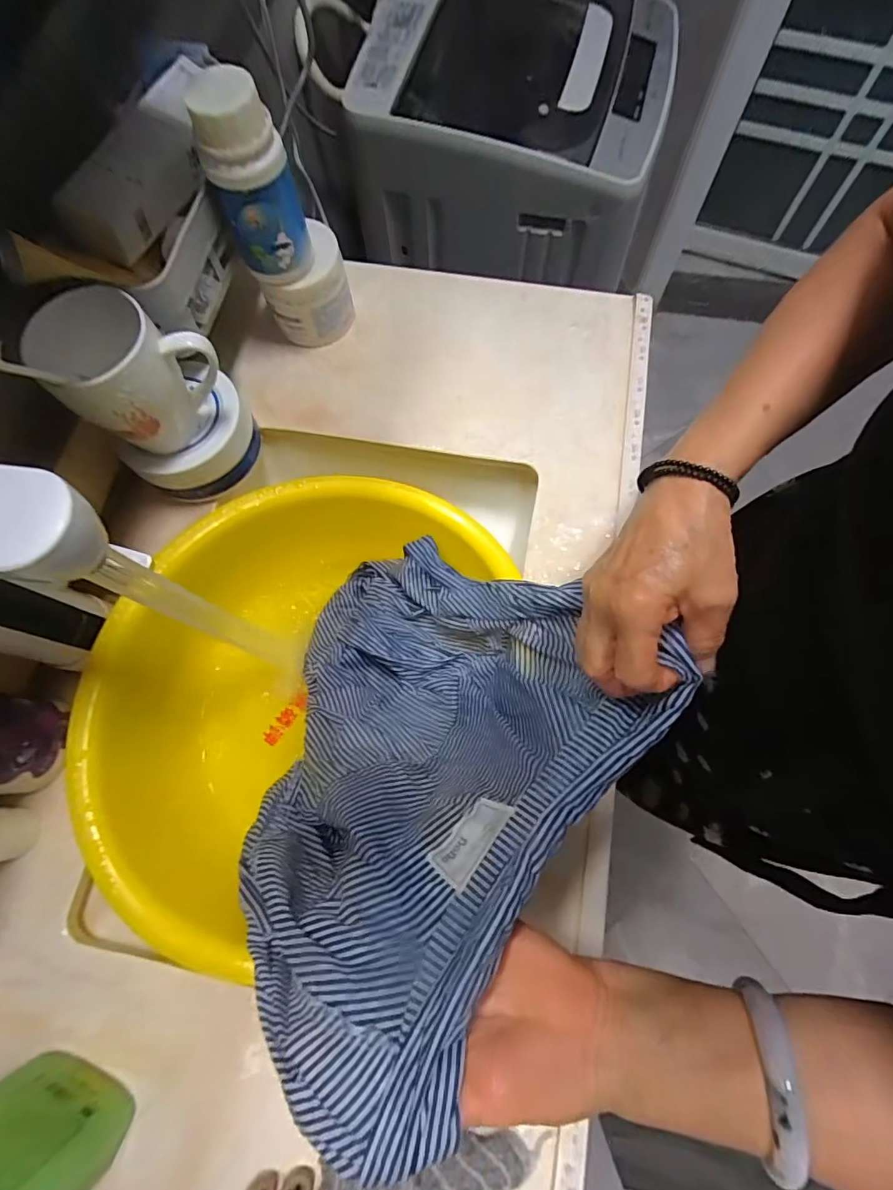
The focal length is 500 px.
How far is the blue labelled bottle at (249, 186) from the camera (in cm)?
39.4
